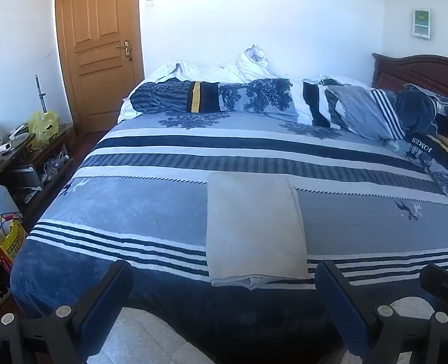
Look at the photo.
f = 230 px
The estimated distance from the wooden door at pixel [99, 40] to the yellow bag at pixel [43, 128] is 1.17 m.
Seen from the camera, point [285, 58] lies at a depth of 1.87 m.
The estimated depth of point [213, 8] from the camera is 1.63 m.
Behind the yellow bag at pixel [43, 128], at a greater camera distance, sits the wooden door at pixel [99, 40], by 0.52 m.
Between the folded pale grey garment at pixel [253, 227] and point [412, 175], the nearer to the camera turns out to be the folded pale grey garment at pixel [253, 227].
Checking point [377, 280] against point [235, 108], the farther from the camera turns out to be point [235, 108].
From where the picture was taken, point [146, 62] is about 1.93 m away.
